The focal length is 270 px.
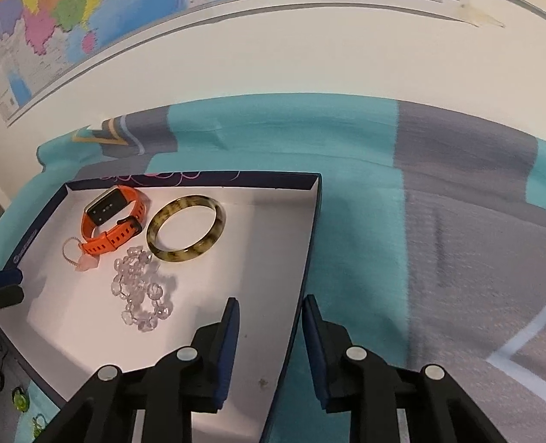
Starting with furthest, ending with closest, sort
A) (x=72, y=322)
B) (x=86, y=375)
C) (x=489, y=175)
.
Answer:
(x=489, y=175), (x=72, y=322), (x=86, y=375)

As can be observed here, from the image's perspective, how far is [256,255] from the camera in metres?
0.167

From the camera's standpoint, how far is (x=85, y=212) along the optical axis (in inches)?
8.20

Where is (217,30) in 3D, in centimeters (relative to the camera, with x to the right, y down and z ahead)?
(-5.4, -19.6, 21.3)

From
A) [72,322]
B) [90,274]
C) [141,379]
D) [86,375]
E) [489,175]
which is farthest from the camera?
[489,175]

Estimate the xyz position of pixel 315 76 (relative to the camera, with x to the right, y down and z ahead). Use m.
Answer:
(0.042, -0.142, 0.228)

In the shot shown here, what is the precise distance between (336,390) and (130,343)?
132 mm

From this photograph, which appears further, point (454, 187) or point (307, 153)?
point (307, 153)

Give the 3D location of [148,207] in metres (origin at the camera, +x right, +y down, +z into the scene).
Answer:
(-0.108, -0.013, 0.212)

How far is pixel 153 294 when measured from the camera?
157 mm

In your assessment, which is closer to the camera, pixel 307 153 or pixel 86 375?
pixel 86 375

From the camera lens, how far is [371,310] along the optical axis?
0.131m

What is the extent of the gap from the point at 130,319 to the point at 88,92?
1.201 ft

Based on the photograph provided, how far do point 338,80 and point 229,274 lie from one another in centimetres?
20.3

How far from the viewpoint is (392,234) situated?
6.34 inches

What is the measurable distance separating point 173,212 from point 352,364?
0.179 metres

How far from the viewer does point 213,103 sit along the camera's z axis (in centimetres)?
26.9

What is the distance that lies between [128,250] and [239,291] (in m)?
0.103

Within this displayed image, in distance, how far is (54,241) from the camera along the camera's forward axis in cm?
21.2

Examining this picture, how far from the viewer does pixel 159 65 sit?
254mm

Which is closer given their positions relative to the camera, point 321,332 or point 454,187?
point 321,332

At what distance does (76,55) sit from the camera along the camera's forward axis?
251mm

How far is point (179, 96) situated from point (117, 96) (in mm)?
113
